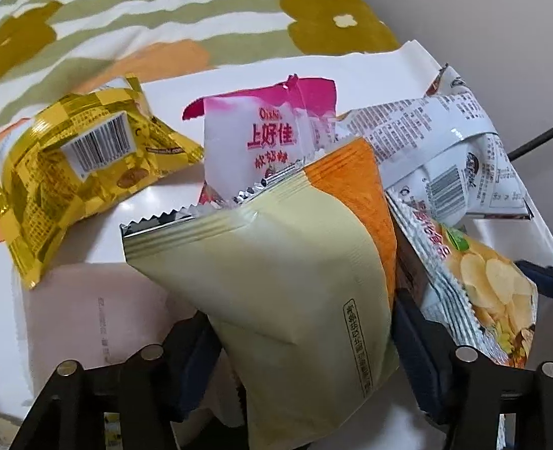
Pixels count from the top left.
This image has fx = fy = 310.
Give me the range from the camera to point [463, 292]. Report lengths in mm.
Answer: about 96 mm
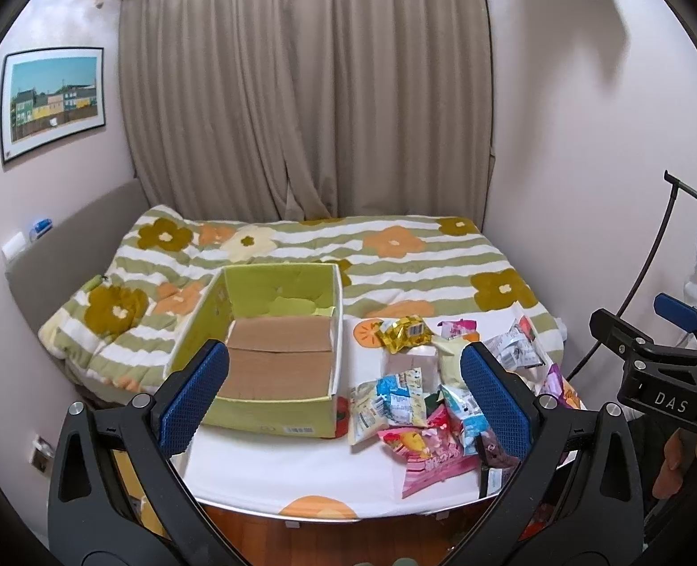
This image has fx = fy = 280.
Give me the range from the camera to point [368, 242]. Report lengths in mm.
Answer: about 1185 mm
